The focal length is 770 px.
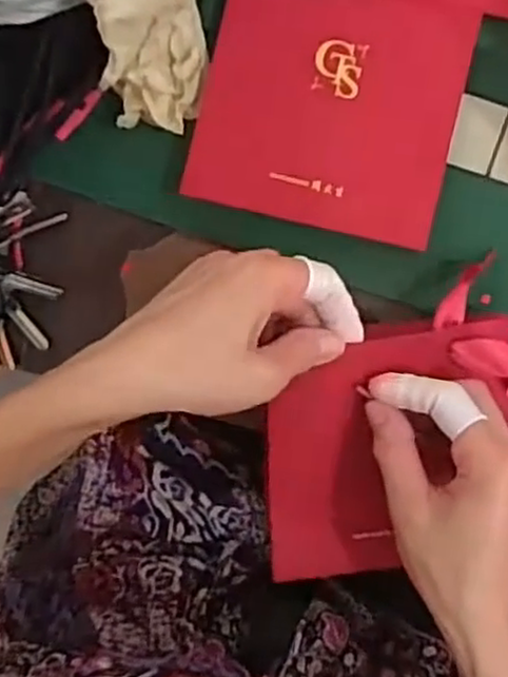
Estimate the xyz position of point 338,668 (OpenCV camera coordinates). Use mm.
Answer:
(55, 212, 483)

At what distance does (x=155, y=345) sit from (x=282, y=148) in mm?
156

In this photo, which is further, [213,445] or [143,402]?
[213,445]

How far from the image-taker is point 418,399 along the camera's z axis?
14.67 inches

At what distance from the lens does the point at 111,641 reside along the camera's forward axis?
1.572 feet

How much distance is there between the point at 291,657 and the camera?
0.478 meters

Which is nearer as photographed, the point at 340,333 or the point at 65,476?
the point at 340,333

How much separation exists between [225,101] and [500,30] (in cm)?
15.8

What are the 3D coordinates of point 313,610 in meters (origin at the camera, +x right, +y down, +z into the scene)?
(0.040, 0.180, 0.501)

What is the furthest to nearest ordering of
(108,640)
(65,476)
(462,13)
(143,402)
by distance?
(65,476), (108,640), (462,13), (143,402)

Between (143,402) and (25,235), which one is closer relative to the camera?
(143,402)

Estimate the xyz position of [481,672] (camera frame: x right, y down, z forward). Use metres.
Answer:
(0.108, 0.158, 0.356)

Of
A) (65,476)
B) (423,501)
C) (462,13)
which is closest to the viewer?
(423,501)

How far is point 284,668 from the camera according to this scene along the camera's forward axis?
1.550ft

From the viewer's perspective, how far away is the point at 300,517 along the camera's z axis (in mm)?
415

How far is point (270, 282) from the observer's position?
0.349m

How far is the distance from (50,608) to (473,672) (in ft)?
0.952

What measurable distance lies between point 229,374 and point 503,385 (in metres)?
0.167

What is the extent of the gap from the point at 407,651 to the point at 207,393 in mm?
280

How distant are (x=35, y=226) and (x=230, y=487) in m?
0.225

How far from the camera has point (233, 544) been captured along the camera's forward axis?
21.28 inches

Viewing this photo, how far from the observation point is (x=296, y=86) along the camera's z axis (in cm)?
43.3

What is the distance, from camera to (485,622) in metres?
0.354
